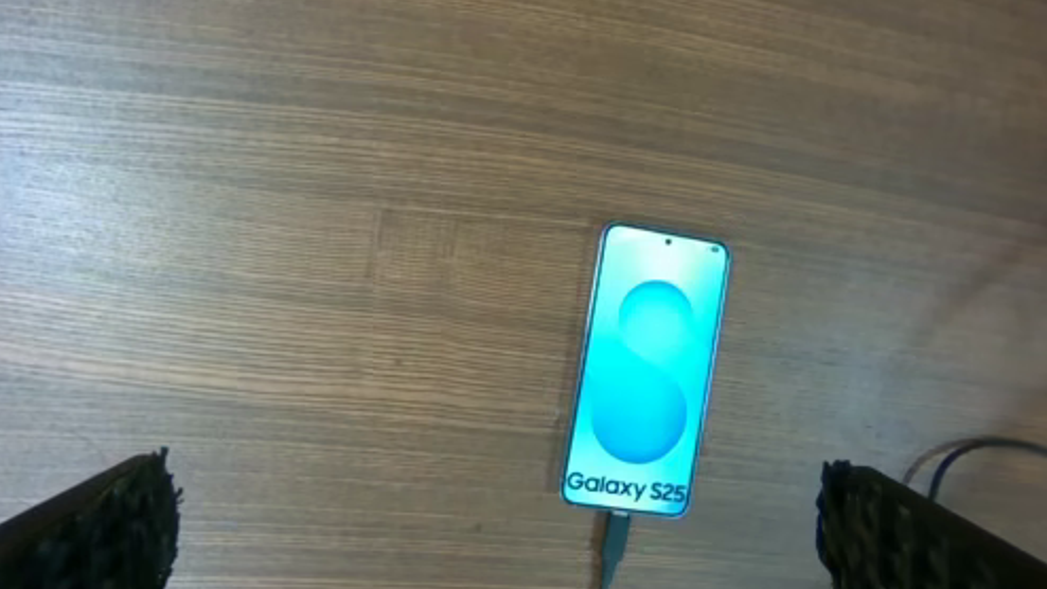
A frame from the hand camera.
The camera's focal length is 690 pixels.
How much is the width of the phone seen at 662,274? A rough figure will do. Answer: 0.07 meters
